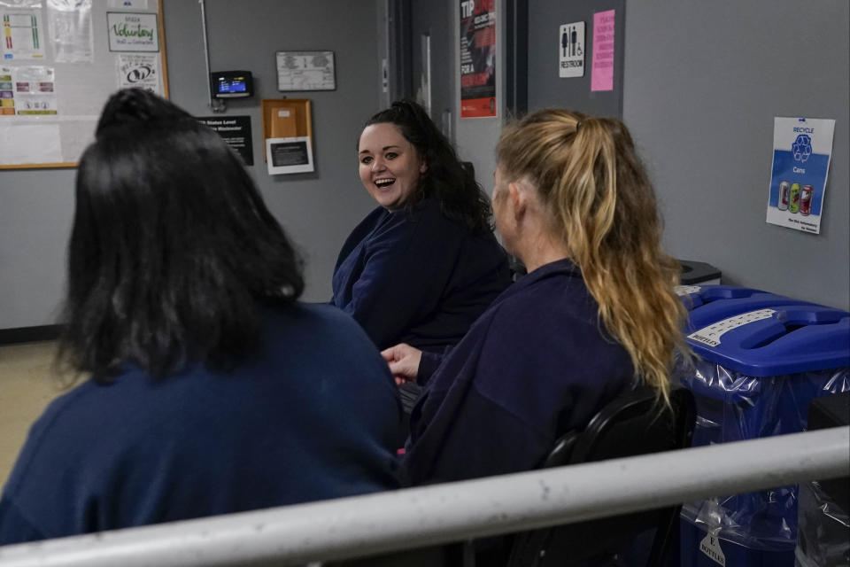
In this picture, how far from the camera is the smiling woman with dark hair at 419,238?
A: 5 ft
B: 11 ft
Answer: B
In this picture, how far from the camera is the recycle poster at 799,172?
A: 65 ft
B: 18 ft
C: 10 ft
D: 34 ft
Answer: C
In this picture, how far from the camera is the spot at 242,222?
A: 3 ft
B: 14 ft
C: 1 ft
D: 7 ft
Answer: D
